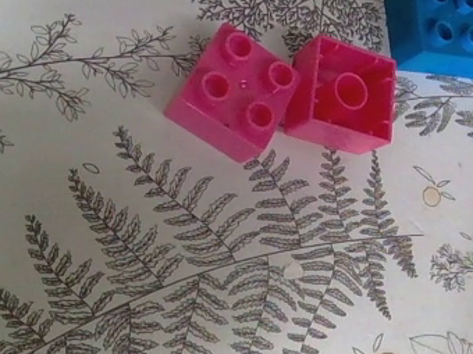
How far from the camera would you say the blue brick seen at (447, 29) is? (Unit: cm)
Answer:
20.8 cm
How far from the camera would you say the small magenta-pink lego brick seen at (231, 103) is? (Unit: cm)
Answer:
16.7 cm
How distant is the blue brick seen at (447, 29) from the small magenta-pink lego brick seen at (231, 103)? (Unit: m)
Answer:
0.096 m
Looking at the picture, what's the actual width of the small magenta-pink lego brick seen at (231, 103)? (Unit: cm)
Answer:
3.0 cm
